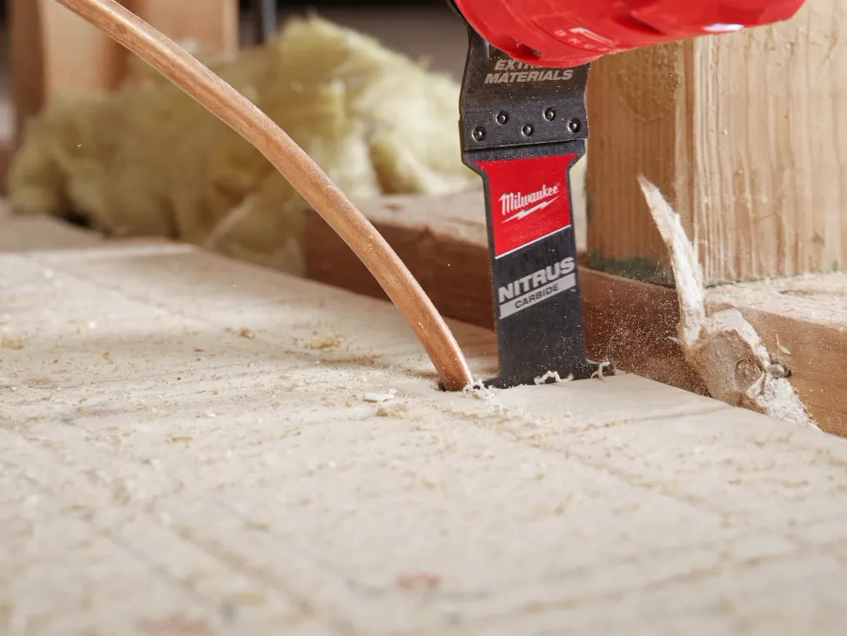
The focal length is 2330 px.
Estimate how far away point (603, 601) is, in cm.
69.5
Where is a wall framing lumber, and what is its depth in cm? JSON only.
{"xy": [822, 72], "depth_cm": 94.1}
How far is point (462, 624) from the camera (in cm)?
68.3
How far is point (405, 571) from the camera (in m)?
0.71
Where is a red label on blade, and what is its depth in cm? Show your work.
Location: (526, 198)
Opposite edges: (495, 257), (555, 155)
Apparent span = √((555 − 495)² + (257 − 155)²) = 118 px
Actual span ≈ 4.5 cm
Distance = focal length × actual span ÷ apparent span = 2330 × 4.5 ÷ 118 = 88.9 cm
